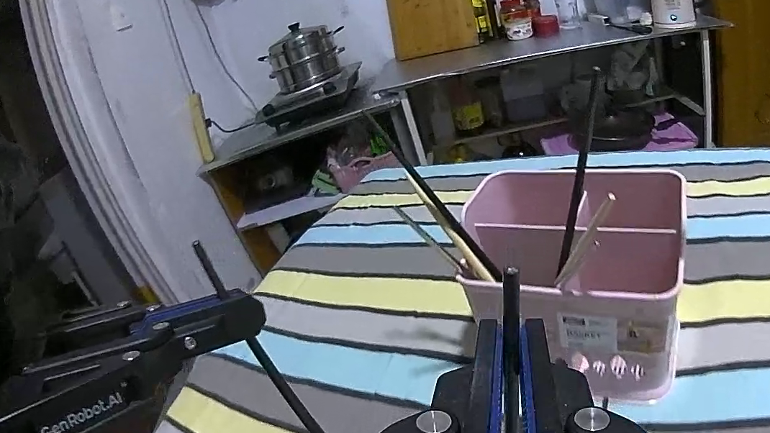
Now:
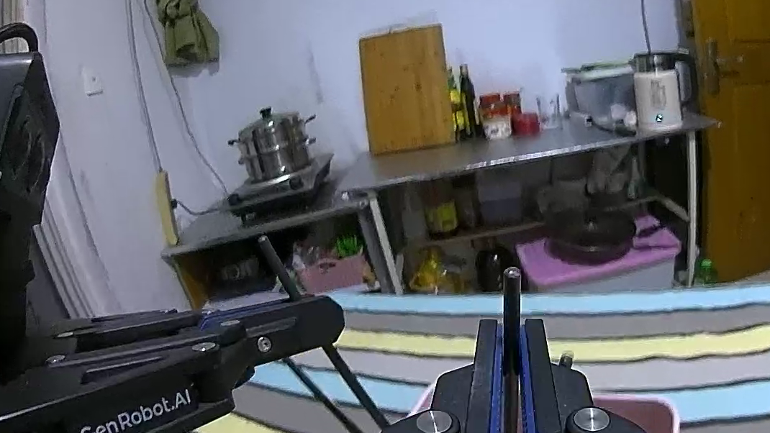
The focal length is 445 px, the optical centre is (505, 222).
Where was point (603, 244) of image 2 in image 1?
[624, 135]
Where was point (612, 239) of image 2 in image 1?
[632, 131]
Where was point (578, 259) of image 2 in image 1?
[600, 148]
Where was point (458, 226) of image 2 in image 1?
[484, 123]
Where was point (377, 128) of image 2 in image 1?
[402, 35]
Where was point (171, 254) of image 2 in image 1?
[207, 170]
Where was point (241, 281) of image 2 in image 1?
[277, 189]
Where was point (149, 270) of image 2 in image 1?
[187, 188]
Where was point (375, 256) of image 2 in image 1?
[407, 151]
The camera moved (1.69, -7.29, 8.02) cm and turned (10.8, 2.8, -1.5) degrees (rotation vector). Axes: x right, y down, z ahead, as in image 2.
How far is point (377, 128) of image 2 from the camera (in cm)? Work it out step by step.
Match in image 1: (402, 35)
Lens distortion: too large to triangulate
Estimated depth: about 154.5 cm
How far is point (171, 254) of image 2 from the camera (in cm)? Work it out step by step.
Match in image 1: (207, 170)
Lens distortion: too large to triangulate
Estimated depth: about 110.3 cm
